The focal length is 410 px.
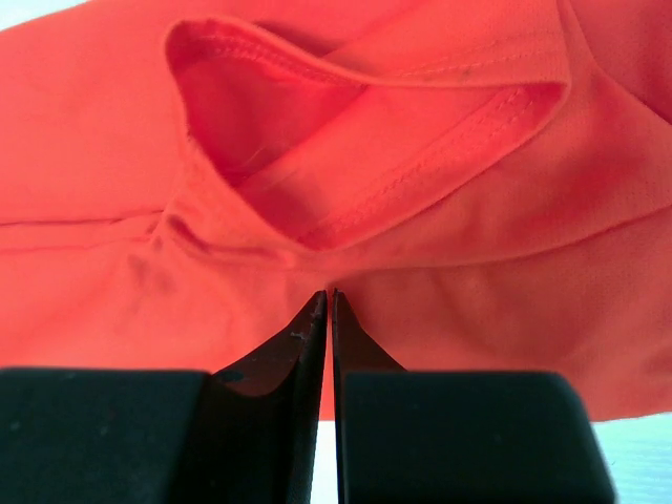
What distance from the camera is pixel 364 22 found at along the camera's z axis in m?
0.140

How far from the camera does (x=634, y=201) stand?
0.125 meters

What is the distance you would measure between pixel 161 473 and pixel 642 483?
0.672ft

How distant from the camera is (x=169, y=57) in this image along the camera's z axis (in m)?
0.143

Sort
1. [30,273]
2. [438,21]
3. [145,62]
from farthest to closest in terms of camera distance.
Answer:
[30,273] > [145,62] > [438,21]

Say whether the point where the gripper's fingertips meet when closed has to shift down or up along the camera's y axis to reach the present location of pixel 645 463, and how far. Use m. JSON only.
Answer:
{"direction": "down", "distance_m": 0.066}

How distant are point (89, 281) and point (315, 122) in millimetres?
120

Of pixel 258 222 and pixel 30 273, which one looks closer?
pixel 258 222

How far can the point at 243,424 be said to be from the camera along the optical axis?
0.147ft

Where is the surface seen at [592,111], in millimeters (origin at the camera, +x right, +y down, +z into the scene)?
(78, -43, 128)

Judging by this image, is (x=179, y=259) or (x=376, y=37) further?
(x=179, y=259)

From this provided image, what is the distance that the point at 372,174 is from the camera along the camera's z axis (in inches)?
5.62

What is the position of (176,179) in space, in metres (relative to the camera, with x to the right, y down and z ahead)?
(-0.066, -0.027, 0.161)

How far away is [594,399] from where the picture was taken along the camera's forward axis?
0.475ft

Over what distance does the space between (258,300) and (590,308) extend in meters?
0.117

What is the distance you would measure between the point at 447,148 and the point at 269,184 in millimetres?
64

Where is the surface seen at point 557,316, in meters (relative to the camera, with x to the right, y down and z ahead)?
(0.072, 0.023, 0.140)

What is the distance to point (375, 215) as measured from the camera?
141mm

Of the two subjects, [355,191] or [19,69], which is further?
[19,69]

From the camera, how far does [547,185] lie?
13.4 cm

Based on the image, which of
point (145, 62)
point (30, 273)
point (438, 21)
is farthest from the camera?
point (30, 273)

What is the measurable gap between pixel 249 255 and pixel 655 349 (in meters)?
0.145

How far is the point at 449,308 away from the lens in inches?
5.81

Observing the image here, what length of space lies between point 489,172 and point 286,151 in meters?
0.073

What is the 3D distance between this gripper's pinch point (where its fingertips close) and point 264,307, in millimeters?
27

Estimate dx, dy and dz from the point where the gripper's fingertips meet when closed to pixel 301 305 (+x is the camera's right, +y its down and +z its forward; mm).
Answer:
(-11, 2, 7)

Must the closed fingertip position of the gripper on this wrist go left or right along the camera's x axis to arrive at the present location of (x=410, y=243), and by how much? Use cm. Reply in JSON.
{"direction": "right", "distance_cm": 2.8}
